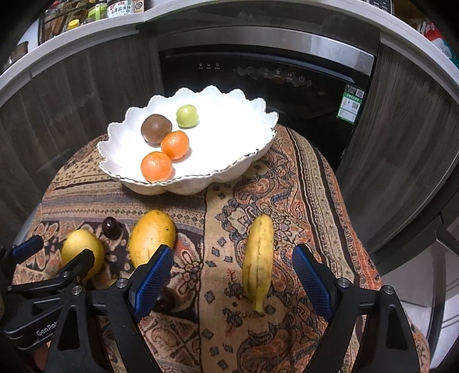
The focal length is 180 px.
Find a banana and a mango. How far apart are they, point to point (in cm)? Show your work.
Banana: pixel (258, 259), depth ≈ 15.0 cm
Mango: pixel (151, 238), depth ≈ 15.8 cm
Difference across the image ≈ 10.4 cm
Depth difference = 15.8 − 15.0 = 0.8 cm
Total distance = √(difference across the image² + depth difference²) = √(10.4² + 0.8²) = 10.4 cm
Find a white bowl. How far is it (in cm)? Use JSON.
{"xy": [253, 154], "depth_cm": 18.3}
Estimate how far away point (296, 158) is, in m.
0.283
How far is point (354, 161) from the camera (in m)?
0.368
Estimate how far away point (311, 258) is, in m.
0.092
